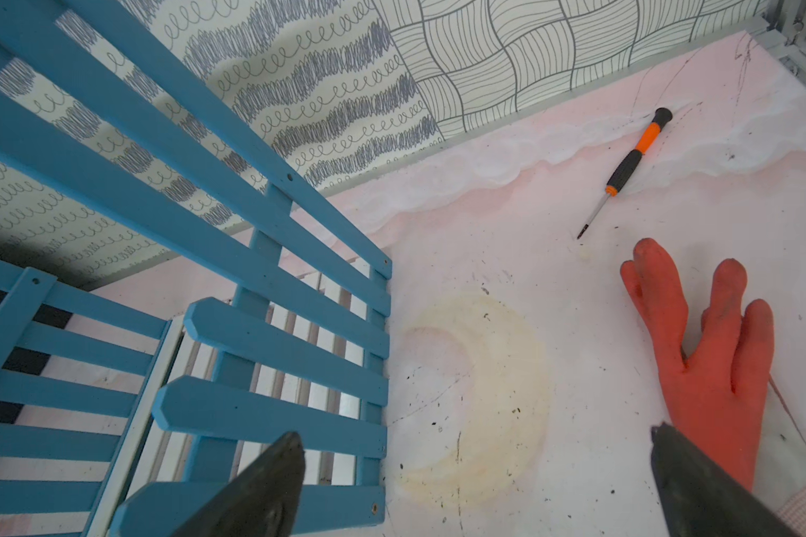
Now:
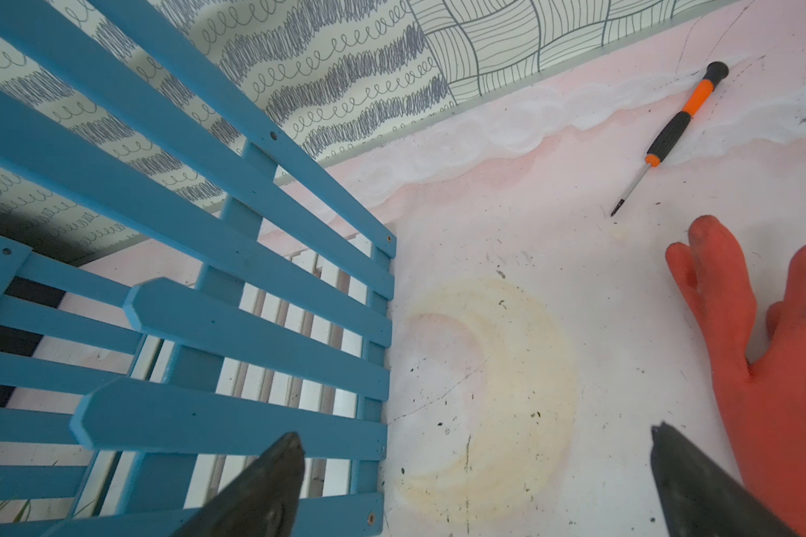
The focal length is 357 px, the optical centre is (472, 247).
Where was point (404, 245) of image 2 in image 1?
[399, 267]
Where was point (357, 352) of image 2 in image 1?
[359, 361]
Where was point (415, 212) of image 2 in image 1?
[408, 237]
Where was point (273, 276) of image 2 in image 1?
[290, 295]
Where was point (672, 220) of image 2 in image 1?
[627, 241]
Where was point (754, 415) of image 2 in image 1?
[687, 398]
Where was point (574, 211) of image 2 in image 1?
[547, 235]
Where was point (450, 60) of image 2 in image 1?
[438, 103]
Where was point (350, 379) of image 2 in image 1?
[354, 384]
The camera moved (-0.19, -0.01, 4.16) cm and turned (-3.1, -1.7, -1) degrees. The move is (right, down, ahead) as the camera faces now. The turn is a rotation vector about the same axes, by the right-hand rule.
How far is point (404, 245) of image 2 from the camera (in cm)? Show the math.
Same point in image 1: (399, 267)
Lens distortion: small
With the camera's turn undone = (399, 267) rotated by (3.1, 1.7, 1) degrees = (410, 246)
Parallax in x = 410 - 404 = 6 px, too small to triangulate
Depth by eye ≈ 33.0 cm
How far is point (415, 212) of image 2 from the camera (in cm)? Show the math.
Same point in image 1: (408, 237)
Lens distortion: small
With the camera's turn undone = (408, 237) rotated by (3.1, 1.7, 1) degrees = (419, 217)
Parallax in y = 217 - 212 = 5 px, too small to triangulate
Depth by eye ≈ 34.3 cm
